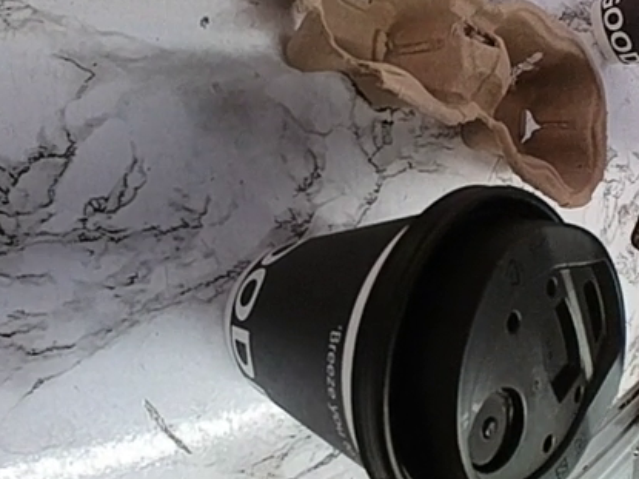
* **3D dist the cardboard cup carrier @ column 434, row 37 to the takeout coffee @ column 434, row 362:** 17.6cm
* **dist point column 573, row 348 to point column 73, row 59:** 18.4cm
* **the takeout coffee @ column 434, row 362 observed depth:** 9.8cm
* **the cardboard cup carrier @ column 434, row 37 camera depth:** 22.5cm
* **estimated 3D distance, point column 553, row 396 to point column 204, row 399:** 12.9cm
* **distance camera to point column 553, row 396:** 11.5cm
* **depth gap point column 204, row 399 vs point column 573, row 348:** 7.2cm
